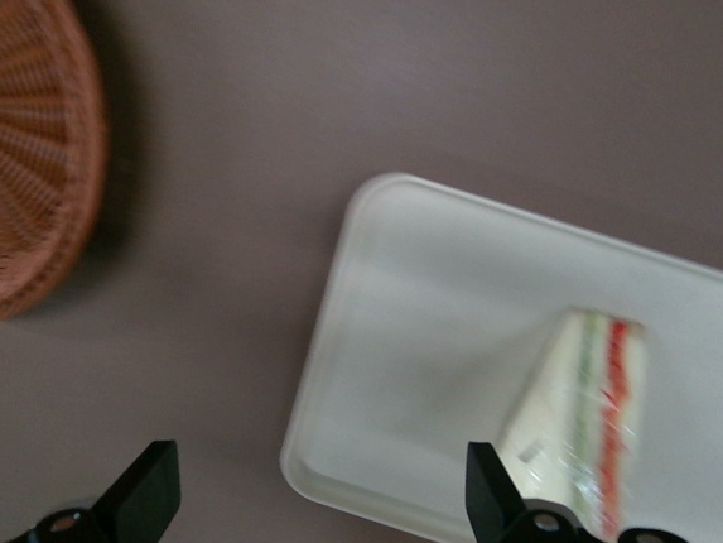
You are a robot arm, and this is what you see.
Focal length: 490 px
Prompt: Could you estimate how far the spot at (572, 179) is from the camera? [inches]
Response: approximately 12.0 in

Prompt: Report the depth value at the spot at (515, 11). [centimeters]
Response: approximately 28.6 cm

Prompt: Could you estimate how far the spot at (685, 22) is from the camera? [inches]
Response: approximately 10.9 in

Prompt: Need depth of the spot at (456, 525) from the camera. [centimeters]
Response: approximately 38.4 cm

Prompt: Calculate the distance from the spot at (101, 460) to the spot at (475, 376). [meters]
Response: approximately 0.327 m

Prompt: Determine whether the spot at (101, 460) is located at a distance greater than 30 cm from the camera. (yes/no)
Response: yes

